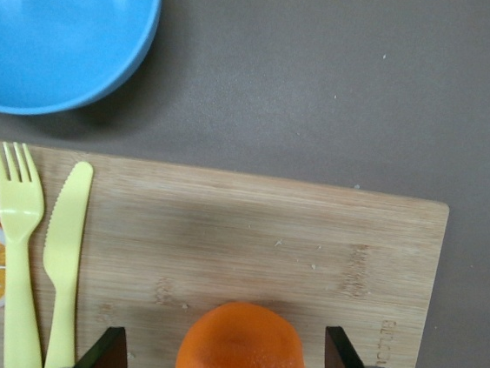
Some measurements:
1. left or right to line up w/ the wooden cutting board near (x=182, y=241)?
left
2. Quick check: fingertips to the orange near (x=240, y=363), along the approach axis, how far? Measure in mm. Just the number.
6
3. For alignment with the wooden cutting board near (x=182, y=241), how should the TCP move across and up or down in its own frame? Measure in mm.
left 31, up 36
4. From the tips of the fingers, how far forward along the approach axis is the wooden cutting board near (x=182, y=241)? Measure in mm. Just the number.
52
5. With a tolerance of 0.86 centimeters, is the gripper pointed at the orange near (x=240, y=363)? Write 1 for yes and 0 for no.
0
